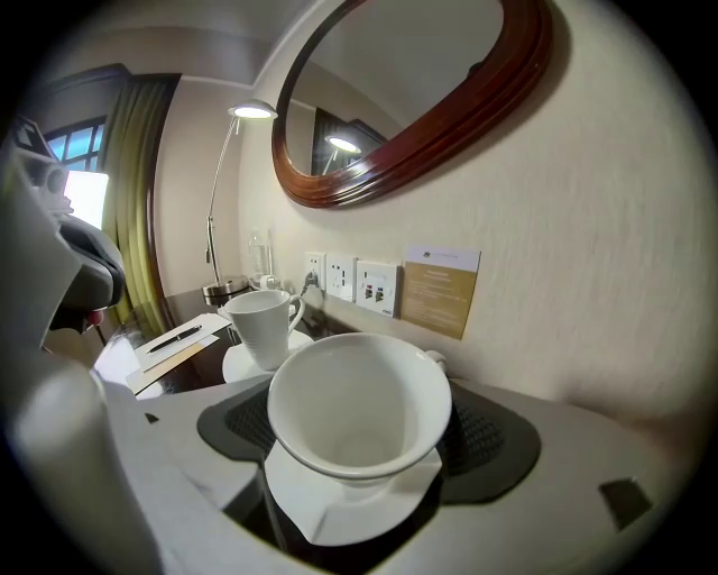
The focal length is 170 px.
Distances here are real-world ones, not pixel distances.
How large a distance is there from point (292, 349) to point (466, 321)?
10.15 inches

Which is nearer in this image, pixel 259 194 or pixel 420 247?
pixel 420 247

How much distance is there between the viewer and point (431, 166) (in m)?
0.182

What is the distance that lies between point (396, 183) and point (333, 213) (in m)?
0.161

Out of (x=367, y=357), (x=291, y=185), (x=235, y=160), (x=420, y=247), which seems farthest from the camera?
(x=235, y=160)

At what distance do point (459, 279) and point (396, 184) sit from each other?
15.6 centimetres

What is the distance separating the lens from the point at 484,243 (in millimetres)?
169

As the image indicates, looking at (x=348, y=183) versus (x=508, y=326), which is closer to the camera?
(x=508, y=326)

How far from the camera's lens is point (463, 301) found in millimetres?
198

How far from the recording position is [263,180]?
599 mm

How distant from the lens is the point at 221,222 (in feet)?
3.036

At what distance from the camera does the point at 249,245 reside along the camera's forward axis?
0.597 metres

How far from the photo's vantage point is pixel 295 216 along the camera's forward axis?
1.465 feet

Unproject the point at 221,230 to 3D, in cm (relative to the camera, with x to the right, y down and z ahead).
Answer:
(-95.8, -41.0, 94.0)

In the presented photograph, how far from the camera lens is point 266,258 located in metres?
0.633

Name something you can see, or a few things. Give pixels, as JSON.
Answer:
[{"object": "white cup", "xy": [357, 410]}]

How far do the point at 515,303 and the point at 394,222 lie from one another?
0.196m

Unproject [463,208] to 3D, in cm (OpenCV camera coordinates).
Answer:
(12.5, -10.0, 17.6)
